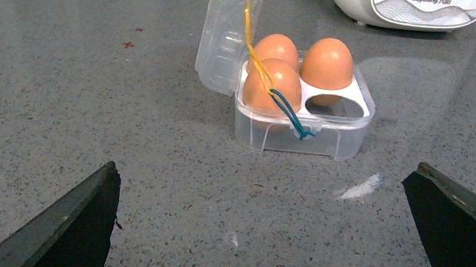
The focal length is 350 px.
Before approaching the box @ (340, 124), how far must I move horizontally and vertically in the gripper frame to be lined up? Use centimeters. It's 6.5 centimeters to the right and 6.3 centimeters down.
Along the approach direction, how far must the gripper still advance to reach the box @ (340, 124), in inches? About 4.7 inches.
